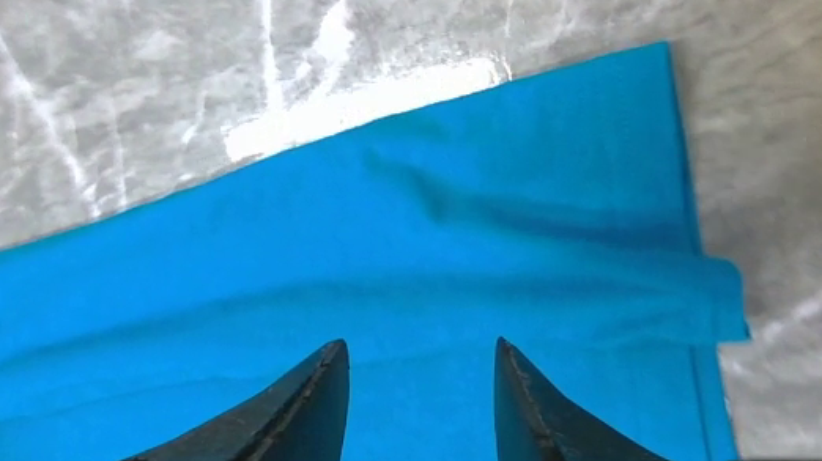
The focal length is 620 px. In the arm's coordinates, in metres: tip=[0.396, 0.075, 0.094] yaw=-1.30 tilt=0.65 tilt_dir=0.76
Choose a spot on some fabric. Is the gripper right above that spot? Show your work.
Fabric: at (520, 211)
Going straight down, the gripper lands at: (502, 268)
Offset right in the picture ~ 0.006 m
Offset up in the picture ~ 0.021 m
Picture right, in the arm's axes = (cos(yaw), sin(yaw)) = (cos(-1.30), sin(-1.30)) = (0.267, -0.964)
Picture up, in the arm's axes = (-sin(yaw), cos(yaw)) = (0.964, 0.267)
Move = offset right * picture right + offset up * picture up = 0.006 * (0.267, -0.964) + 0.021 * (0.964, 0.267) = (0.022, 0.000) m
New position = tip + move = (0.396, 0.075) + (0.022, 0.000) = (0.418, 0.075) m
Distance to move = sqrt(0.022**2 + 0.000**2) = 0.022 m
Lined up (within 0.02 m)? 0.022 >= 0.02, so no
